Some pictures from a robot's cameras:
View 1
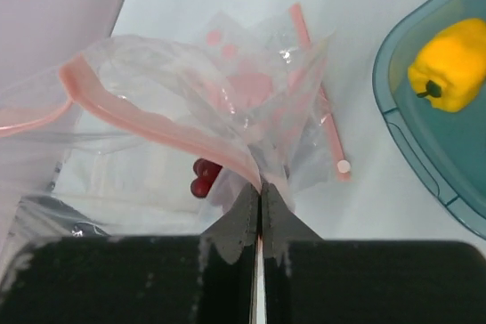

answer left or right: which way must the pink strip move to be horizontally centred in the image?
Left.
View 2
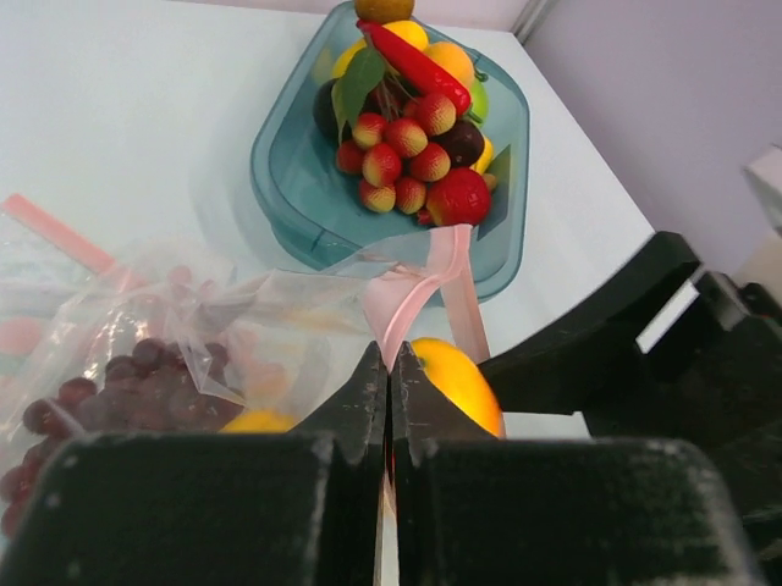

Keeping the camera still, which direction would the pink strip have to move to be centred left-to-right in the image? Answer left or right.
Right.
